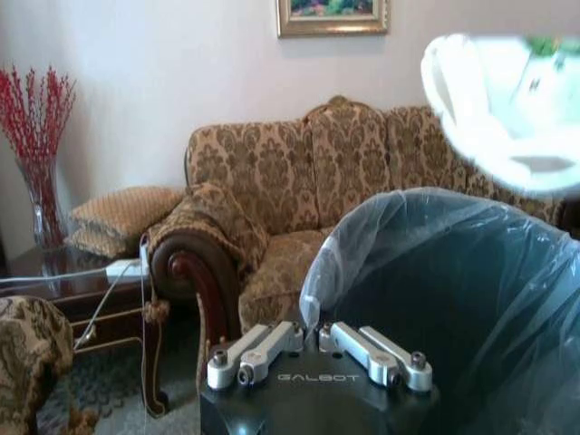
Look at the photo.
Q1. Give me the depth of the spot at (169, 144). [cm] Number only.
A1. 195

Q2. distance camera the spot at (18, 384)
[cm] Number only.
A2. 62

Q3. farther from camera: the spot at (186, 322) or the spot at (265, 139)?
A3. spot at (265, 139)

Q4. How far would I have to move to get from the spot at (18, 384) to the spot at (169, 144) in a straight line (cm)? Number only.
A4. 150

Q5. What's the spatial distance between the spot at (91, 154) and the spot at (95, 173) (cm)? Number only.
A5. 9

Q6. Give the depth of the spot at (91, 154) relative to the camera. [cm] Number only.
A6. 185

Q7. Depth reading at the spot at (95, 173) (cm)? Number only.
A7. 187

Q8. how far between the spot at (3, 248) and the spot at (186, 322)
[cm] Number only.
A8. 143

